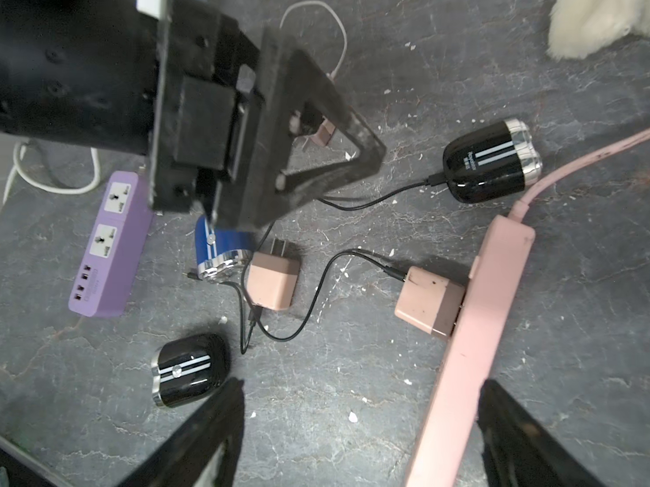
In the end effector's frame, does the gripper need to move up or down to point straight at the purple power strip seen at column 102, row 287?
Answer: Down.
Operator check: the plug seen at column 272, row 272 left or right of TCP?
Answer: Left.
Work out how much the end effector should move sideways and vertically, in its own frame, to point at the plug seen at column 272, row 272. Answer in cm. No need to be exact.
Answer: Left 9 centimeters, then down 7 centimeters.
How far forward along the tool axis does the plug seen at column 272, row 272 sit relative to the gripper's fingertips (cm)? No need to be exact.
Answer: 16 centimeters.
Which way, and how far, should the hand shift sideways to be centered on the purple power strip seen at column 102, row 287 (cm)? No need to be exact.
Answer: Left 29 centimeters.
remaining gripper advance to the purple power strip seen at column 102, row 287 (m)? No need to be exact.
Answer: 0.20 meters.
